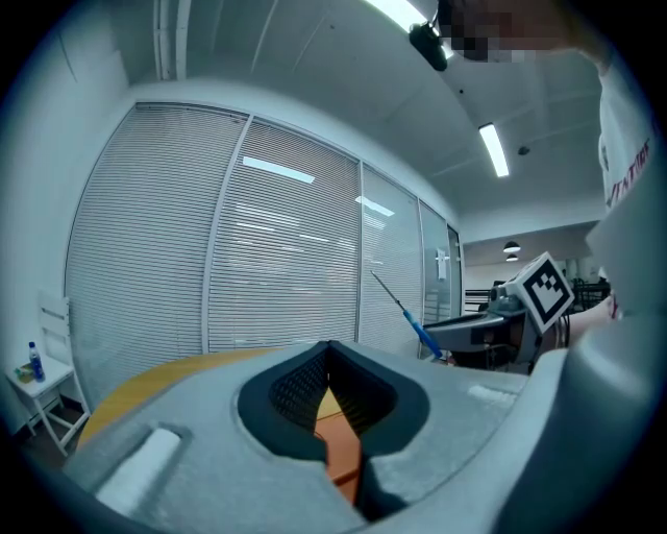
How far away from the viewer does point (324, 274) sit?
1.149 meters

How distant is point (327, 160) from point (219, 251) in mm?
1169

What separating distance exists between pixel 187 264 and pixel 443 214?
367.1cm

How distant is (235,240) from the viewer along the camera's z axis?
84.5 centimetres

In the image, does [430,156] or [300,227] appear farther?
[430,156]

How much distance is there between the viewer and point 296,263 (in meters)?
1.043

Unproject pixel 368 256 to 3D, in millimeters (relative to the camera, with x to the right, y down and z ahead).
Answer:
(325, -86, 1396)

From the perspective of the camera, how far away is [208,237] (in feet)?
2.510

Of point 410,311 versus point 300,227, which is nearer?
point 300,227

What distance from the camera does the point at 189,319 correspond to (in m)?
0.667

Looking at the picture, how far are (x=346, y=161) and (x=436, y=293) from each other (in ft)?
7.082

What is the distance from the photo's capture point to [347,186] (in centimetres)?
135.6

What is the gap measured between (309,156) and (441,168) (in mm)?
2888

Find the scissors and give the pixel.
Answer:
[406, 314]

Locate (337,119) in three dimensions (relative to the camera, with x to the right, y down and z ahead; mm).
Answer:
(54, -1659, 1403)

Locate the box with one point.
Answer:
[344, 450]

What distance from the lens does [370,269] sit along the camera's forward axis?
4.571ft

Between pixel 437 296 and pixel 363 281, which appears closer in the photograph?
pixel 363 281

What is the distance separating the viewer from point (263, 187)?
0.955 meters
